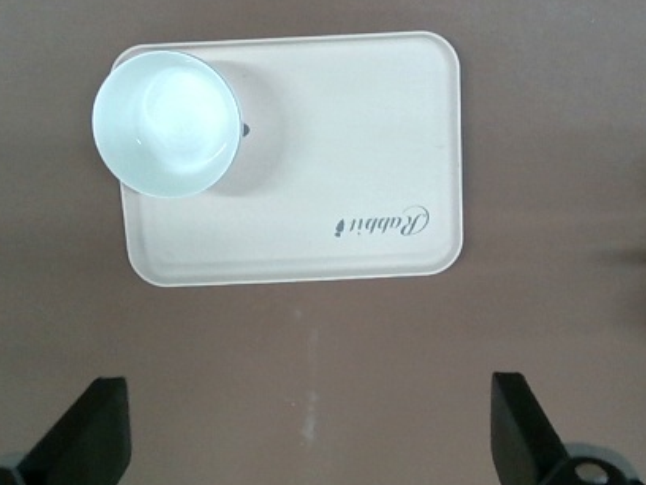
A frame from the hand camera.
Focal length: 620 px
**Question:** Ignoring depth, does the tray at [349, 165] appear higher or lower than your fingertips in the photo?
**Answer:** The tray at [349, 165] is higher in the photo.

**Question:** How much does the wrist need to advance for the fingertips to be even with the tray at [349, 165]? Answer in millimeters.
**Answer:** 398 millimeters along the approach axis.

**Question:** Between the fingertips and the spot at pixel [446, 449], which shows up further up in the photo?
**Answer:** The fingertips are further up in the photo.

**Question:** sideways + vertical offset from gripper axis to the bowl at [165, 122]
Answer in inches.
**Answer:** It's 6.1 inches left and 2.2 inches up in the gripper's frame.

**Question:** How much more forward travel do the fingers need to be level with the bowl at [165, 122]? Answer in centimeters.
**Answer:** That'd be 38.0 centimeters.

